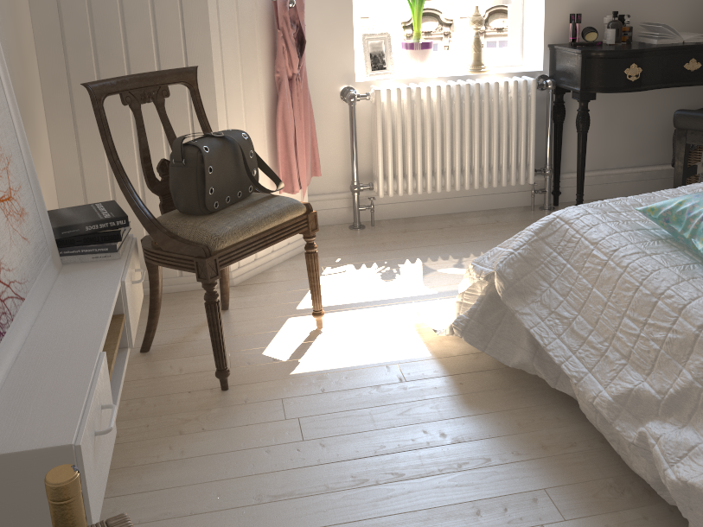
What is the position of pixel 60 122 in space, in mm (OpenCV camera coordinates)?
(-1054, -513, 2759)

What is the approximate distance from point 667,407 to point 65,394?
118 cm

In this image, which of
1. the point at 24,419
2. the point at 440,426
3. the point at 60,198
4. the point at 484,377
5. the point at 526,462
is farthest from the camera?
the point at 60,198

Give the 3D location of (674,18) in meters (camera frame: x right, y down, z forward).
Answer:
(1.64, -1.24, 3.72)

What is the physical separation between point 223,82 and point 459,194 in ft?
4.81

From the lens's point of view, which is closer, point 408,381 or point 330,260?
point 408,381

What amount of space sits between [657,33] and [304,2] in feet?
5.48

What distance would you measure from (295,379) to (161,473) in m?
0.53

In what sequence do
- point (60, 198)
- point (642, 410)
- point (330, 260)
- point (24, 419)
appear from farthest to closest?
point (330, 260)
point (60, 198)
point (642, 410)
point (24, 419)

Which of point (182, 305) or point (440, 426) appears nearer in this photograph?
point (440, 426)

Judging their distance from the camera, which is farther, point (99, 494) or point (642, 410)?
point (642, 410)

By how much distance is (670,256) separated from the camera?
71.6 inches

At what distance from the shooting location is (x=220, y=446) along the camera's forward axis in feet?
6.77

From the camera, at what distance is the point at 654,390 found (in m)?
1.63

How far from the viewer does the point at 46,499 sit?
133 cm

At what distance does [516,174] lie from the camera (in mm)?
3727

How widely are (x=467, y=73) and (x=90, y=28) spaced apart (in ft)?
5.94

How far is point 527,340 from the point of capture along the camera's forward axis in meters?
2.16

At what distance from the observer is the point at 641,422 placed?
1.65 m

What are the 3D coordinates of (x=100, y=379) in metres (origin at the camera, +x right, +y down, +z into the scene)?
(-0.49, 0.23, 1.55)

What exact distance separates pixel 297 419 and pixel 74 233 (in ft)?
2.60

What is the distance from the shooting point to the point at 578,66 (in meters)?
3.39

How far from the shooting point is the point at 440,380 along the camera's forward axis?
7.62 ft
